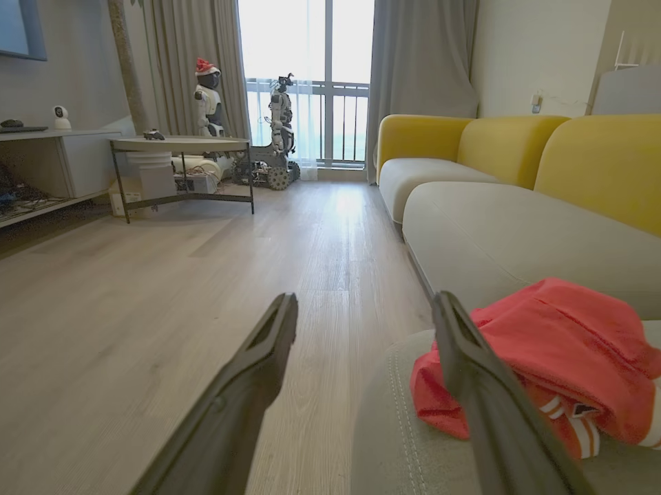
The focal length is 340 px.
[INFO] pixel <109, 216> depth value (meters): 2.3
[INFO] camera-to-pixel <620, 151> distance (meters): 1.0
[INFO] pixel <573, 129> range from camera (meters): 1.3
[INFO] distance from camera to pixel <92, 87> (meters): 2.5
